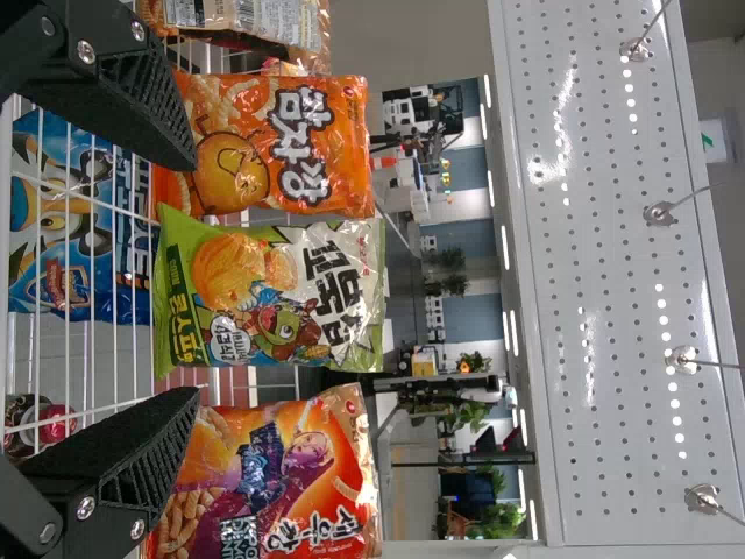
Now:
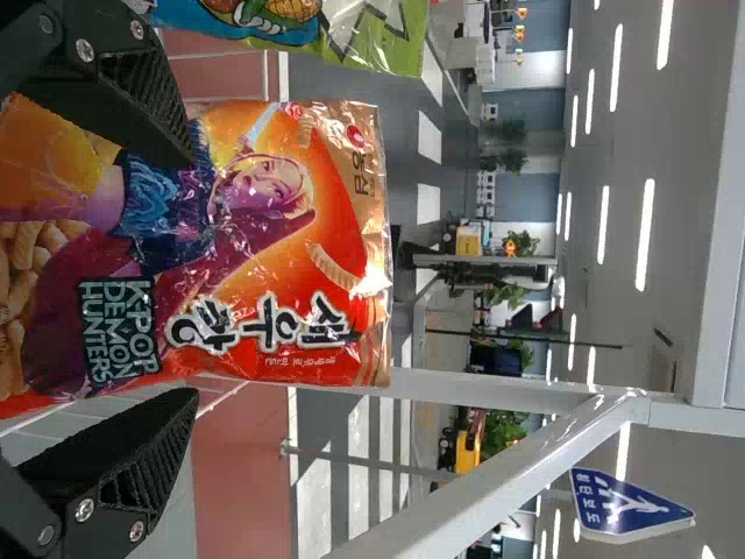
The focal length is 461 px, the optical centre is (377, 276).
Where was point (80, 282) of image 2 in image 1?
[220, 521]
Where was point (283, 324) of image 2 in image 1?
[323, 528]
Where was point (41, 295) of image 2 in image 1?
[199, 531]
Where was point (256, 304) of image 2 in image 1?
[309, 519]
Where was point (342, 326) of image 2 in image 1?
[353, 523]
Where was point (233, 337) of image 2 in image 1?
[297, 540]
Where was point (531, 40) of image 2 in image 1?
[457, 182]
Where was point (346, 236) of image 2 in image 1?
[351, 468]
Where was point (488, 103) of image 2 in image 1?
[426, 235]
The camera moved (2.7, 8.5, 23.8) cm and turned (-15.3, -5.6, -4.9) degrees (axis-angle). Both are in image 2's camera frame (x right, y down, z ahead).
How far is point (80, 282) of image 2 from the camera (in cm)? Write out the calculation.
Same point in image 1: (220, 521)
Lens distortion: small
Without the rotation = (220, 521) rotated by (15.3, 5.6, 4.9) degrees = (268, 365)
Parallax in x = 268 - 80 = 188 px
Pixels from centre = 268 - 377 = -109 px
Depth = (focal length * move right - pixels from centre * move ahead) / parallax = (461 * 2.7 - (-109) * 23.8) / 188 = (1244.7 - (-2594.2)) / 188 = 3838.9 / 188 = 20.4 cm
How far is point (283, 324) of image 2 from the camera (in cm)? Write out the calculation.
Same point in image 1: (323, 528)
Lens distortion: small
Without the rotation = (323, 528) rotated by (15.3, 5.6, 4.9) degrees = (357, 381)
Parallax in x = 357 - 283 = 74 px
Pixels from centre = 357 - 377 = -20 px
Depth = (focal length * move right - pixels from centre * move ahead) / parallax = (461 * 2.7 - (-20) * 23.8) / 74 = (1244.7 - (-476)) / 74 = 1720.7 / 74 = 23.3 cm
